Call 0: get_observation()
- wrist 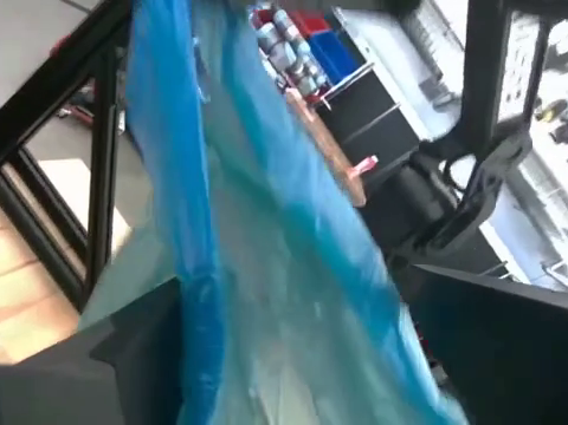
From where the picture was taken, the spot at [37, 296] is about 41 cm away.
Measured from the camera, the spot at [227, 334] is 9 cm away.
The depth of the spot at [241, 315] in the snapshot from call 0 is 10 cm.
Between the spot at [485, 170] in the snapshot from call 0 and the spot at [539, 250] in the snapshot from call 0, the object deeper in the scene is the spot at [539, 250] in the snapshot from call 0.
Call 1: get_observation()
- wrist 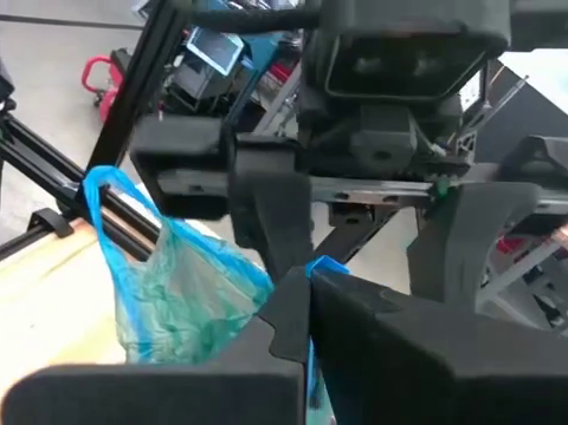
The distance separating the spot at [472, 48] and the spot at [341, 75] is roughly 4 cm.
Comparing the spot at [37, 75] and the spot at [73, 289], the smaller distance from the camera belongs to the spot at [73, 289].
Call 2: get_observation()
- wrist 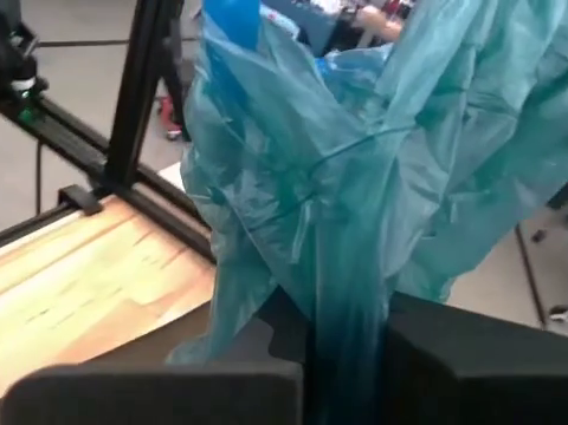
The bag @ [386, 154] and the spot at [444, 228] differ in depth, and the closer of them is the bag @ [386, 154].
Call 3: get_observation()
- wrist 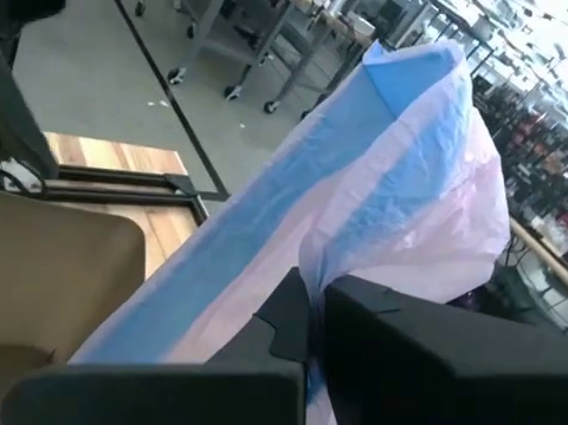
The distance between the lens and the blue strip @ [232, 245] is 12 cm.
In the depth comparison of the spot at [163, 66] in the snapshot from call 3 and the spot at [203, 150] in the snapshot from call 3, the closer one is the spot at [203, 150] in the snapshot from call 3.
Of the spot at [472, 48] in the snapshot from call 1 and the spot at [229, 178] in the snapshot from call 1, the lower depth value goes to the spot at [472, 48] in the snapshot from call 1.
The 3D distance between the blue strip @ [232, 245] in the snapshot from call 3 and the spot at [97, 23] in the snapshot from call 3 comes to 346 cm.
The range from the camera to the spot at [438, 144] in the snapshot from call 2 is 8 cm.
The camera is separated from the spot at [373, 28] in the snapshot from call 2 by 242 cm.
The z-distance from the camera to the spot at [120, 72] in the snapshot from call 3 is 259 cm.
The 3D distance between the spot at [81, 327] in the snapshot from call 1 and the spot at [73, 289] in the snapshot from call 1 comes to 6 cm.
